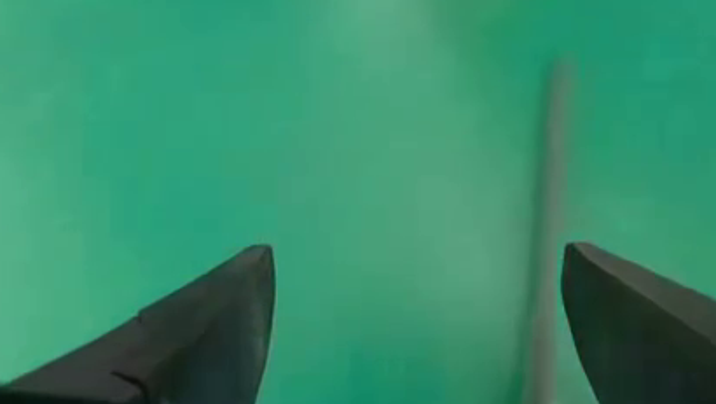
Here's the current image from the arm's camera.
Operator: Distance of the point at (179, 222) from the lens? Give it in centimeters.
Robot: 19.7
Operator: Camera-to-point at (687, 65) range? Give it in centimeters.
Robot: 19.8
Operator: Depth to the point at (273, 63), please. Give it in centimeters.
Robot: 21.1
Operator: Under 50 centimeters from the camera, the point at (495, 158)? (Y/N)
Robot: Y
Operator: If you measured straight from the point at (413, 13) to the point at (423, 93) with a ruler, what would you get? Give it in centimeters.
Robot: 3.4
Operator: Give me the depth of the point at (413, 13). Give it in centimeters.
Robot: 21.2
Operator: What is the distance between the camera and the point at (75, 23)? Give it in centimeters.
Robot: 22.2
